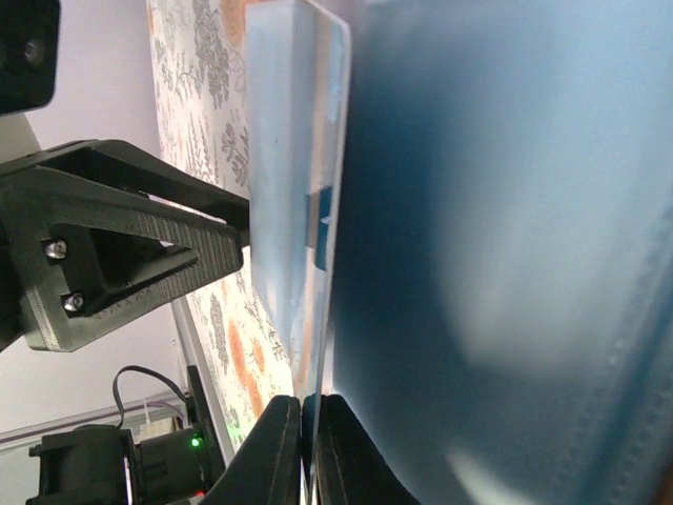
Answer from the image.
Estimate depth: the spot at column 364, row 331. [inches]
4.7in
how far between the spot at column 364, row 331 and the spot at column 362, row 437
[inches]
1.9in
distance from camera to the spot at column 68, row 386? [inches]
27.0in
Find the real distance, not the image one, between the spot at column 113, row 110 and the spot at column 68, row 386. [inches]
17.6in
